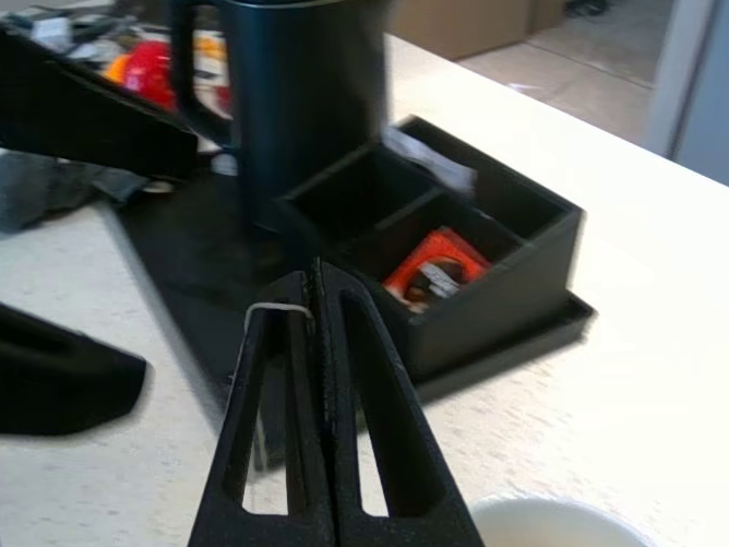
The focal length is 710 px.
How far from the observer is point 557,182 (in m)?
0.62

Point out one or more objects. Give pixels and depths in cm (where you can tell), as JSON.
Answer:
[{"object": "matte black kettle", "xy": [307, 67], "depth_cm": 49.5}, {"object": "black compartment box", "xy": [480, 240], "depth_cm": 44.8}, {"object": "thin white string", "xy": [277, 306]}, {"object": "red packet", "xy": [438, 261], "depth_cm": 45.7}]

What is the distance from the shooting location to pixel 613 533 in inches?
10.02

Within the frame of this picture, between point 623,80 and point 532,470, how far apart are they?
2328 mm

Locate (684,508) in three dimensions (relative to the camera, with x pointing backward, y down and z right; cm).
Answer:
(-37.3, 11.9, 15.9)

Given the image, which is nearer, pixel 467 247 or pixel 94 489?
pixel 94 489

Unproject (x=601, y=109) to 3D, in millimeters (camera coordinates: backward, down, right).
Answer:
(-2349, -502, 718)

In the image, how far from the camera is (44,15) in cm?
103.3

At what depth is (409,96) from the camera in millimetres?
768

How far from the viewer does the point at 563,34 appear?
9.302 feet

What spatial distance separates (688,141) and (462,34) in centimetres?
123.3

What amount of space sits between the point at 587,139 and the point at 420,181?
0.26 meters

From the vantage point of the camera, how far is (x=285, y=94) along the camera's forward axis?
0.51m

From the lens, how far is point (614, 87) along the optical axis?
2444mm

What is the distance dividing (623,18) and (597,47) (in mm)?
282

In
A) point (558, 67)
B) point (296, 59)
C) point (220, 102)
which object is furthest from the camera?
point (558, 67)

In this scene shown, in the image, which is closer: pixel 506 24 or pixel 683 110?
pixel 683 110

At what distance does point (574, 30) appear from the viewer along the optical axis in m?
2.84
